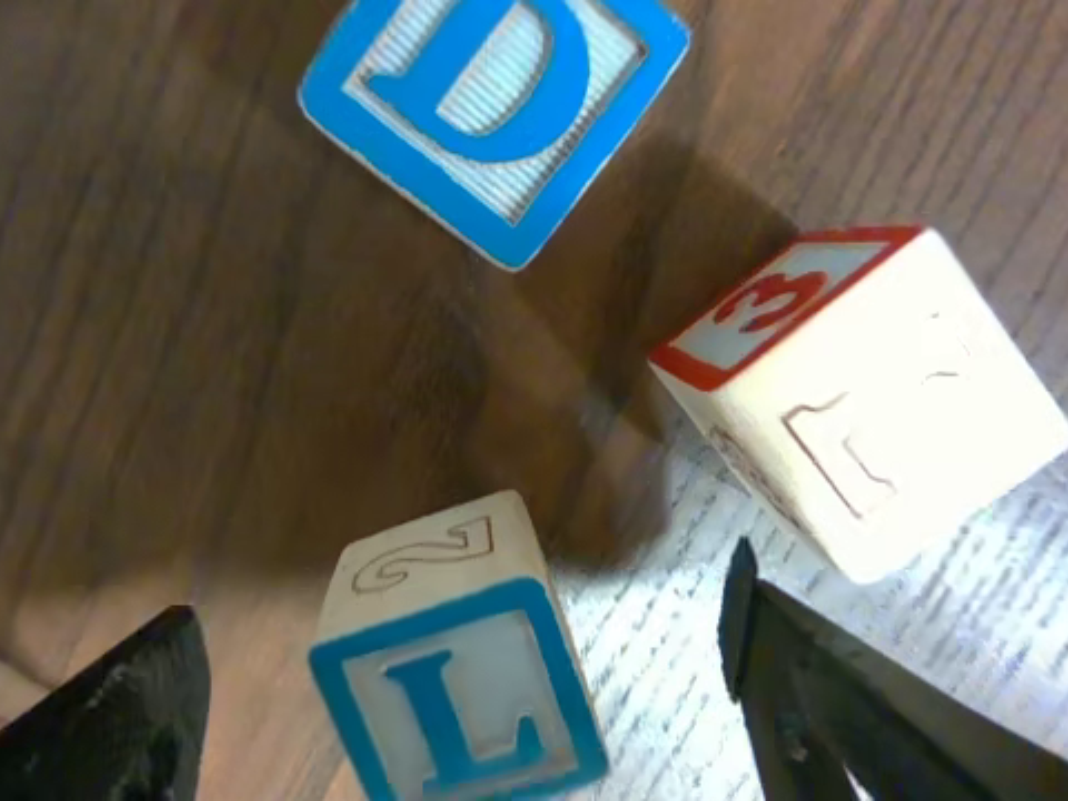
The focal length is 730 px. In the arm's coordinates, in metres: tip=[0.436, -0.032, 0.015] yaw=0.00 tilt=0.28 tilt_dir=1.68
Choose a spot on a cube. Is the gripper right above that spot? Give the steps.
Cube: at (851, 379)
Where the gripper would land: (449, 662)
Error right in the picture ≈ 0.045 m
Error up in the picture ≈ 0.039 m
Picture right, in the arm's axes = (cos(yaw), sin(yaw)) = (cos(0.00), sin(0.00)) = (1.000, 0.000)
Picture up, in the arm's axes = (-sin(yaw), cos(yaw)) = (0.000, 1.000)
Move = error right * picture right + error up * picture up = 0.045 * (1.000, 0.000) + 0.039 * (0.000, 1.000) = (0.045, 0.039) m
Goal = tip + move = (0.436, -0.032) + (0.045, 0.039) = (0.481, 0.007) m
Distance to move = sqrt(0.045^2 + 0.039^2) = 0.060 m
Lined up (within 0.02 m)? 0.060 >= 0.02, so no
